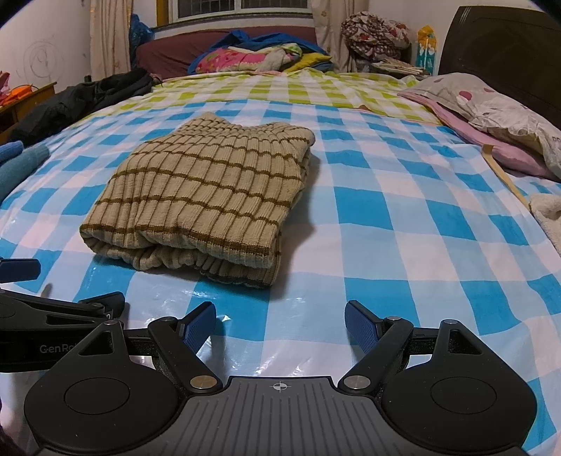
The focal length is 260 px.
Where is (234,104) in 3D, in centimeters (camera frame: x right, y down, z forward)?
(-11.3, -33.7, 56.7)

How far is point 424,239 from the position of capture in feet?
0.748

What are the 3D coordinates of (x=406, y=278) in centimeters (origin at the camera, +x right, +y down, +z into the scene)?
(10.2, 2.9, 19.5)

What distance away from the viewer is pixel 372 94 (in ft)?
2.417

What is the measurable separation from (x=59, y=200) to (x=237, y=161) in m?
0.275

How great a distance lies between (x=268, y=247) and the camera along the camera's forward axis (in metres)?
0.161

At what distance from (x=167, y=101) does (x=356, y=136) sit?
56.5 cm

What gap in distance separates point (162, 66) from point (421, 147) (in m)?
2.288

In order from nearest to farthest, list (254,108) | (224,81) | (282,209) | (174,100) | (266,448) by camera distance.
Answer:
(266,448)
(282,209)
(254,108)
(174,100)
(224,81)

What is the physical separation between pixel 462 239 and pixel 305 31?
2167mm

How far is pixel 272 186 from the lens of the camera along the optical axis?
0.666 ft

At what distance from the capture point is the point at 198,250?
0.178m

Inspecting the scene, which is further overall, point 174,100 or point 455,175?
point 174,100

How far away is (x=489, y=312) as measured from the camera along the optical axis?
16.7 cm

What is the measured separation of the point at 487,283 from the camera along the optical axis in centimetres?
18.9

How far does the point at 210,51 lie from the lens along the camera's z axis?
5.142 feet

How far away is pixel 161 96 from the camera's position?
0.693 metres

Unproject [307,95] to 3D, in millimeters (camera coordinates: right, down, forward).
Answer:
(74, -417, 656)

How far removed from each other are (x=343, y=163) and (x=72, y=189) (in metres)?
0.380

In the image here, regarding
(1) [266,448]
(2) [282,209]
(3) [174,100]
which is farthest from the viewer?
(3) [174,100]

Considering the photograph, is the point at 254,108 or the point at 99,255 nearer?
the point at 99,255

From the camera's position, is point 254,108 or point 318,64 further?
point 318,64

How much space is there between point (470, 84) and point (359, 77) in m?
0.604
